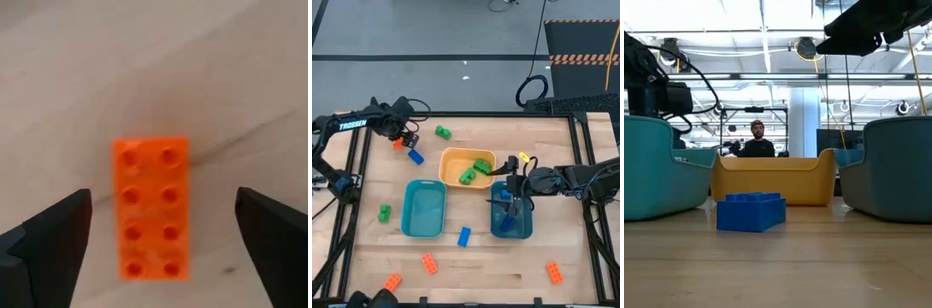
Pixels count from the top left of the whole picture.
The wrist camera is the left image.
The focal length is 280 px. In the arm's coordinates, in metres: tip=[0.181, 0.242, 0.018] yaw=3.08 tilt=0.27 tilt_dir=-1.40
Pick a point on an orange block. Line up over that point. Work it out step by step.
Orange block: pixel (151, 208)
Spot straight below the gripper: (163, 199)
Offset right in the image ≈ -0.005 m
Offset up in the image ≈ -0.004 m
Image right, in the arm's axes = (cos(yaw), sin(yaw)) = (cos(3.08), sin(3.08)) = (-0.998, 0.062)
Image up, in the arm's axes = (-sin(yaw), cos(yaw)) = (-0.062, -0.998)
Move = offset right × image right + offset up × image up = -0.005 × (-0.998, 0.062) + (-0.004) × (-0.062, -0.998) = (0.005, 0.004) m
Goal = tip + move = (0.181, 0.242) + (0.005, 0.004) = (0.186, 0.246) m
Length of the move = √(0.005² + 0.004²) = 0.006 m
Lined up before the move (within 0.02 m)? 0.006 < 0.02, so yes
